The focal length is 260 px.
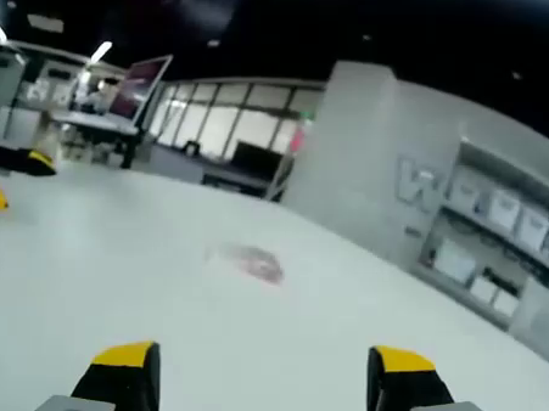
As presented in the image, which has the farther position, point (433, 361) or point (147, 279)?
point (433, 361)

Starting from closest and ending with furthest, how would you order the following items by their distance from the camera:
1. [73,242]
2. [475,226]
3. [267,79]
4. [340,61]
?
[73,242] → [475,226] → [340,61] → [267,79]

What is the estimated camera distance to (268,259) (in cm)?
39.7

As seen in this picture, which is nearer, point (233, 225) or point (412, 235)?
point (233, 225)

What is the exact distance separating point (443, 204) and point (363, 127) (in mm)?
1362

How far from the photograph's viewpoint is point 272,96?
13.985 ft

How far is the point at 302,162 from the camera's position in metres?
3.082

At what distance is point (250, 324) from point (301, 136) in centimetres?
287.9

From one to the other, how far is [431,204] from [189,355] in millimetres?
2748

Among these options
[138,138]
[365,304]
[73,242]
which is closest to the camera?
[73,242]

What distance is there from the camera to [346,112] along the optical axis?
9.383 feet

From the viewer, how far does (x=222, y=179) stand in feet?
8.339

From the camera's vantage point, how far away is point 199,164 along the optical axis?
7.645ft

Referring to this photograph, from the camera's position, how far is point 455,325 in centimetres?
51.3

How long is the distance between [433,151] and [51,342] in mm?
3003

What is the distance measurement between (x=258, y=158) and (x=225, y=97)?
191.1 centimetres

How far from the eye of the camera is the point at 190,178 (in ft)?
7.542

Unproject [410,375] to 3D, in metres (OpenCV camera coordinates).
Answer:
(0.053, 0.061, 0.071)

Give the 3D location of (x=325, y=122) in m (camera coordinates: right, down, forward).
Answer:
(0.622, -1.012, 2.976)

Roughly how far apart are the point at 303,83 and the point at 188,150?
233.9 centimetres

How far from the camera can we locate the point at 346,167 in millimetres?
2835

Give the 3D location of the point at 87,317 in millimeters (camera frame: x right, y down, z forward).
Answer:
(-147, 86, 149)

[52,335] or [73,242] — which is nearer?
[52,335]
